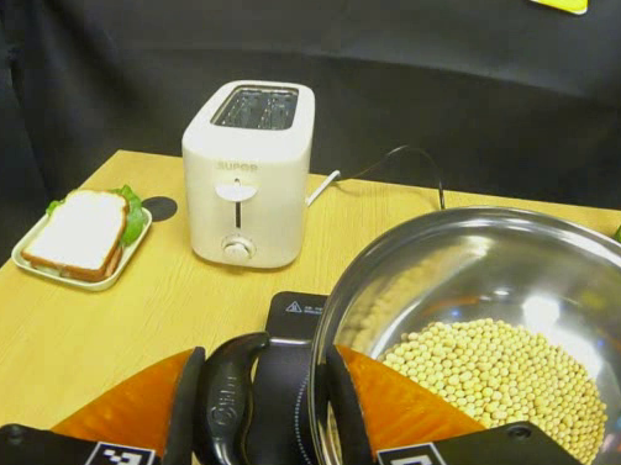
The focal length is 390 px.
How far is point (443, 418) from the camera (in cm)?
8.1
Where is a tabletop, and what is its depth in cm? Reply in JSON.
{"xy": [33, 338], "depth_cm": 29.1}
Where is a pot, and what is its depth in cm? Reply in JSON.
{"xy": [515, 327], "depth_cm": 21.8}
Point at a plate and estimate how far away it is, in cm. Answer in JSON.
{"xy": [99, 285], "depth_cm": 34.6}
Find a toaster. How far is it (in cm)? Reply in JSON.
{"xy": [247, 170], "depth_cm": 33.5}
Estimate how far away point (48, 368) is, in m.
0.267
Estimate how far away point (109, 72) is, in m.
0.593
